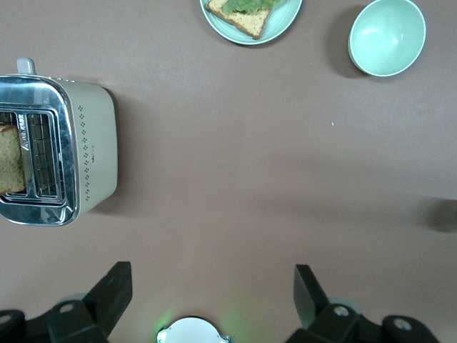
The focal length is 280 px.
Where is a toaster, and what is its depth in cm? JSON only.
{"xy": [64, 118], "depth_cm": 43.3}
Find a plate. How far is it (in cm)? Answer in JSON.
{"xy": [284, 12], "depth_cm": 53.2}
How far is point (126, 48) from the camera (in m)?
0.57
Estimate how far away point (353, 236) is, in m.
0.65
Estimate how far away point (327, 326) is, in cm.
9.5
